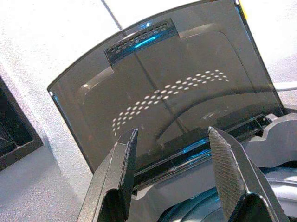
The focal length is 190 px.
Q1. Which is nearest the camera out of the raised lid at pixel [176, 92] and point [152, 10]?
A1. the raised lid at pixel [176, 92]

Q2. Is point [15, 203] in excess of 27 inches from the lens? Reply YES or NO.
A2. NO

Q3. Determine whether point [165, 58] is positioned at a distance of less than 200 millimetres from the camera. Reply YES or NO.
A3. NO

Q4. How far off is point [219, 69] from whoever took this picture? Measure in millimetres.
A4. 377 millimetres

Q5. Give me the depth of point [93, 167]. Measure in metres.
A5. 0.40 metres

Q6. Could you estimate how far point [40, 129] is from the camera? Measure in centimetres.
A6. 51 centimetres

